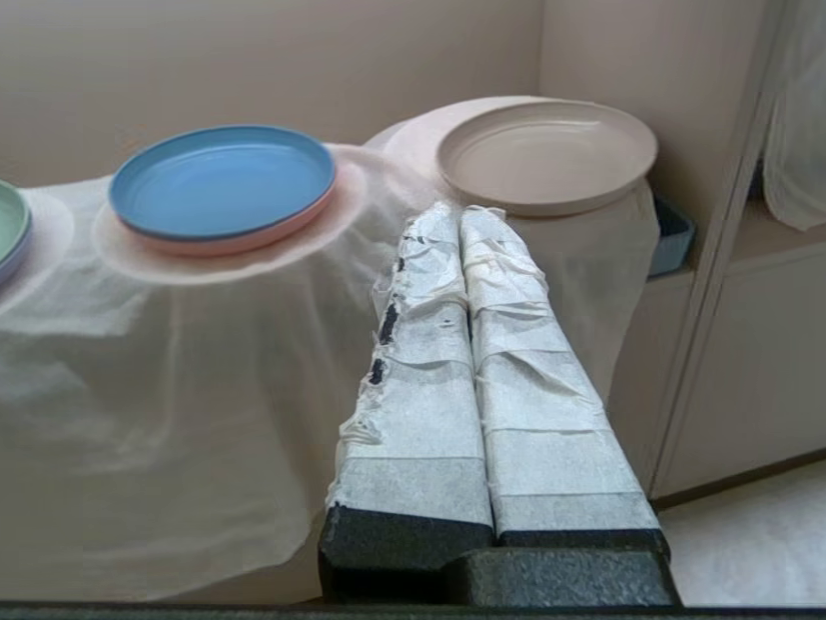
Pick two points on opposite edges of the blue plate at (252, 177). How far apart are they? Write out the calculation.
True size ≈ 19.6 cm
Edges: (110, 201), (332, 164)
Apparent size = √((332 − 110)² + (201 − 164)²) = 225 px
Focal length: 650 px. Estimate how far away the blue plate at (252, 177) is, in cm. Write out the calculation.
Depth = focal length × true size ÷ apparent size = 650 × 19.6 ÷ 225 = 56.6 cm
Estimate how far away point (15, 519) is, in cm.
46.8
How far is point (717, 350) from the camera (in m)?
0.674
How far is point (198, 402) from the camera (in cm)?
49.5
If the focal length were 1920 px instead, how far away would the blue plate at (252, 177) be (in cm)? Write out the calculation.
Depth = focal length × true size ÷ apparent size = 1920 × 19.6 ÷ 225 = 167.3 cm
